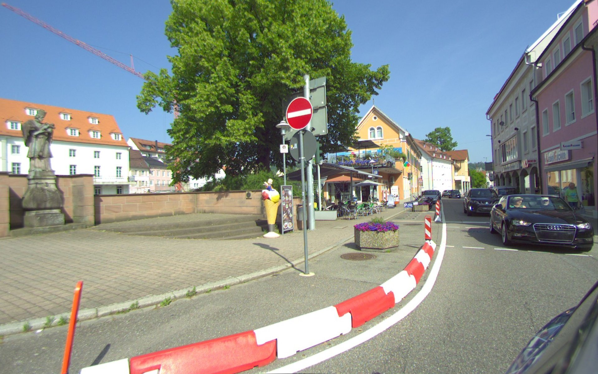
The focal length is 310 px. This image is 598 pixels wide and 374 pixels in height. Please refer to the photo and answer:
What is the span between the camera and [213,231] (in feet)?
33.5

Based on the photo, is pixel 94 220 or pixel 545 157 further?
pixel 545 157

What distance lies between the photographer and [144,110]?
1401 centimetres

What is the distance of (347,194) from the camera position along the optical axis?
104 feet

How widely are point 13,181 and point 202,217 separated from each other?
5.47 metres

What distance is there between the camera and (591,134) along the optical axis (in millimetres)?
14442

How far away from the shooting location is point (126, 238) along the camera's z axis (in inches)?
334

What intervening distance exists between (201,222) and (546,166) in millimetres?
22849

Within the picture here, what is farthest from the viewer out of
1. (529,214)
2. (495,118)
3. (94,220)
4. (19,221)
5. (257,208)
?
(495,118)

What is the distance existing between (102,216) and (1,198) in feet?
9.91

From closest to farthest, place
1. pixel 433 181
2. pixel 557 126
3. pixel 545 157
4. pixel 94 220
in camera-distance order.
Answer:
1. pixel 94 220
2. pixel 557 126
3. pixel 545 157
4. pixel 433 181

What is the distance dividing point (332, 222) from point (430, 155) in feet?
212

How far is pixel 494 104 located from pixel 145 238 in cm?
4019

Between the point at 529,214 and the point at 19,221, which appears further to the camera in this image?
the point at 19,221

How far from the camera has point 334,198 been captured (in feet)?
90.0

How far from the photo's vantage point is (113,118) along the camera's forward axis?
214ft

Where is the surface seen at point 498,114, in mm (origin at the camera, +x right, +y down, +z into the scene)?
(23778, -7732, 36064)

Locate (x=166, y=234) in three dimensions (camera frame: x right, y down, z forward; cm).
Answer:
(-394, 150, 948)

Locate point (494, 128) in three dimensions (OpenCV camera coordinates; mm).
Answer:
(25290, -6674, 39299)

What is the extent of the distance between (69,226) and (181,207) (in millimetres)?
4760

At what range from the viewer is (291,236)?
10.6 m

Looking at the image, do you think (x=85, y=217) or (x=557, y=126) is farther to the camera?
(x=557, y=126)

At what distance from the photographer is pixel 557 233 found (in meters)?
7.23
